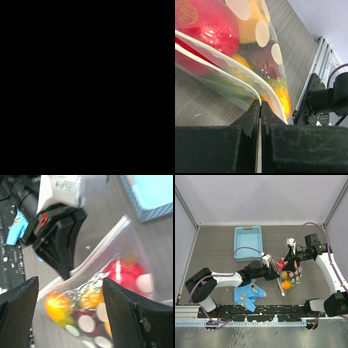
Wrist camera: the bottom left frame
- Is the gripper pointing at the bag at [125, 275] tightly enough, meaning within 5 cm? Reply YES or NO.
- NO
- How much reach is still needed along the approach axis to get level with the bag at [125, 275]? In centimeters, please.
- About 5.0 cm along the axis.
